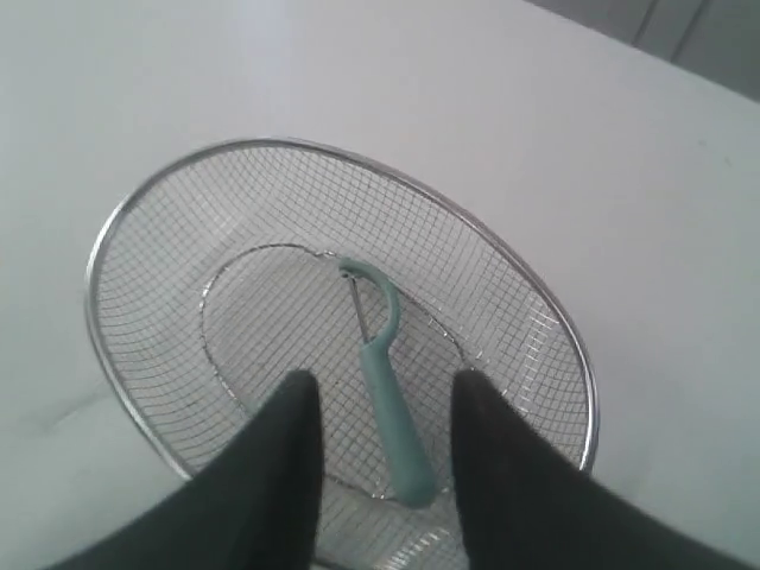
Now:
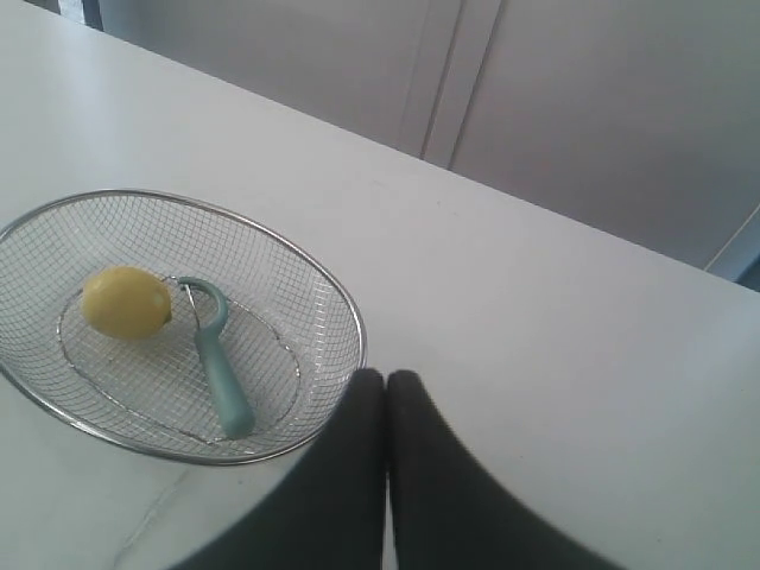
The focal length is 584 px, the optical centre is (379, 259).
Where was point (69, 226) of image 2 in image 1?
[207, 184]
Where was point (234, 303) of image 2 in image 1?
[406, 296]
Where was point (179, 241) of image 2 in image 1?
[340, 208]
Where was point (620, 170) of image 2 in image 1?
out of view
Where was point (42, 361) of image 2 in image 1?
[178, 363]
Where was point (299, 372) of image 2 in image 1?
hidden
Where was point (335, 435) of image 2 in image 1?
on the gripper
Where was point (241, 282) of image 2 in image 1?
[417, 267]
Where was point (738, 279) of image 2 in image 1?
out of view
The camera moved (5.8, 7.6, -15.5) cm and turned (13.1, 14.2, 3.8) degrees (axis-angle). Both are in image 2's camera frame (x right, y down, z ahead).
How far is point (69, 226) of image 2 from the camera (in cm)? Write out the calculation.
In image 1: (207, 184)
Lens distortion: small
With the camera's turn undone = (207, 184) rotated by (-13.1, -14.2, -3.8) degrees = (33, 336)
Parallax in y = 336 − 226 = 110 px
Pixels from centre = 336 − 259 = 77 px
Depth = (focal length × move down − pixels from centre × move ahead) / parallax = (584 × 7.6 − 77 × (-15.5)) / 110 = (4438.4 − (-1193.5)) / 110 = 5631.9 / 110 = 51.2 cm
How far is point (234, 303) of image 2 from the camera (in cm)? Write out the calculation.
In image 1: (406, 296)
Lens distortion: small
With the camera's turn undone = (406, 296) rotated by (-13.1, -14.2, -3.8) degrees = (264, 440)
Parallax in y = 440 − 303 = 137 px
Pixels from centre = 440 − 259 = 181 px
Depth = (focal length × move down − pixels from centre × move ahead) / parallax = (584 × 7.6 − 181 × (-15.5)) / 137 = (4438.4 − (-2805.5)) / 137 = 7243.9 / 137 = 52.9 cm
